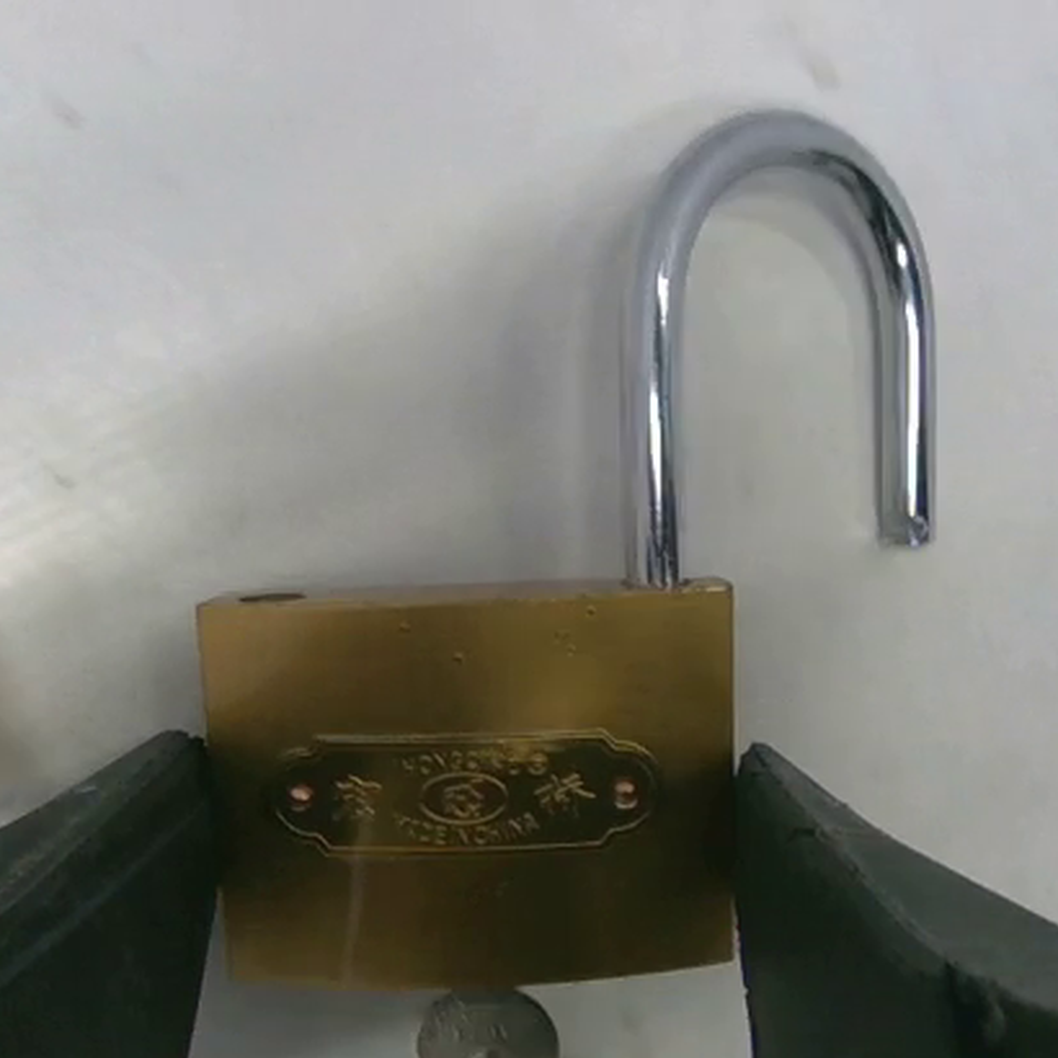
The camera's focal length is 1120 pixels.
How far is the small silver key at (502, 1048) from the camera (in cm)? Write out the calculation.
Actual size ≈ 2.0 cm
Opposite edges: (419, 1048), (558, 1048)
Size in pixels = 558 - 419 = 139 px
Depth = focal length * actual size / size in pixels = 1120 * 2.0 / 139 = 16.1 cm
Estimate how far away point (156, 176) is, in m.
0.143
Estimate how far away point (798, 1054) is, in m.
0.103
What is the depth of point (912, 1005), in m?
0.073
